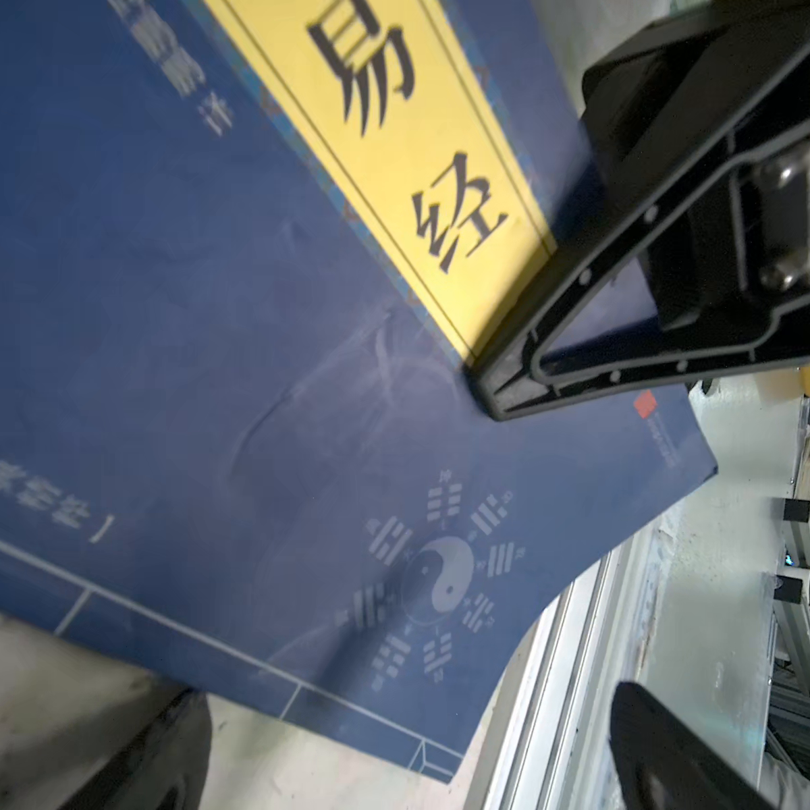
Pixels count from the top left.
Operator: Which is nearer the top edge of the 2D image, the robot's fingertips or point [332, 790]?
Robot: The robot's fingertips are closer to the top edge than point [332, 790].
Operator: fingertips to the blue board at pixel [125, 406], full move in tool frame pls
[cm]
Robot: Move 4.5 cm left, 5.9 cm up and 0.8 cm forward.
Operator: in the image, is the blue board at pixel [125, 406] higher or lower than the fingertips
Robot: The blue board at pixel [125, 406] is higher in the image.
